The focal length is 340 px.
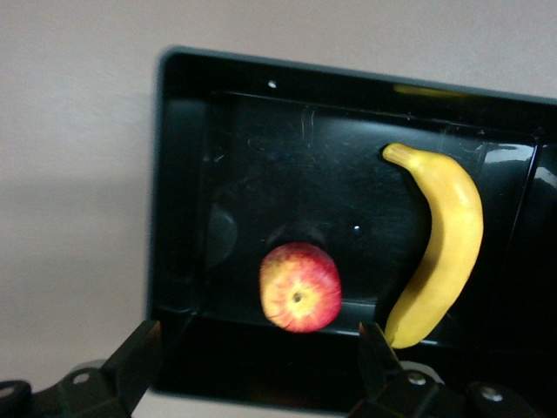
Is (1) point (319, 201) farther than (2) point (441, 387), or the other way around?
(1) point (319, 201)

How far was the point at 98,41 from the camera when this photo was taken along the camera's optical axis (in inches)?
11.53

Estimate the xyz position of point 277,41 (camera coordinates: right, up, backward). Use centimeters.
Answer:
(-0.4, 14.9, -29.2)

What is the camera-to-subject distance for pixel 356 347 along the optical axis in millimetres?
327

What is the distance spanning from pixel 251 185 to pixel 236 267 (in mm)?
84

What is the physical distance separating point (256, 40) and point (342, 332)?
0.949ft

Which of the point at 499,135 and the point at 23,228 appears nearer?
the point at 499,135

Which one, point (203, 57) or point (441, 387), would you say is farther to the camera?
point (203, 57)

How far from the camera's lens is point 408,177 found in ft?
1.021

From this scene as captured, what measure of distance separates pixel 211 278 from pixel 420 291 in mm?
195

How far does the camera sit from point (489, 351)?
323 millimetres

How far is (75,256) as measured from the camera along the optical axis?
334 millimetres

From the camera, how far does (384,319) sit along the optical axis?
1.118 ft

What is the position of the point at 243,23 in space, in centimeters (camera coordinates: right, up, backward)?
(-3.3, 16.3, -28.9)

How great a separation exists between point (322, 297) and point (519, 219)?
0.205 metres

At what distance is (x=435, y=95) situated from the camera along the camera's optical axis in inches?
8.65

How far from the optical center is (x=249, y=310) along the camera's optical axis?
1.120 ft

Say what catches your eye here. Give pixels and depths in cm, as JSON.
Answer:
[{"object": "apple", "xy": [300, 287], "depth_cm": 26.4}]
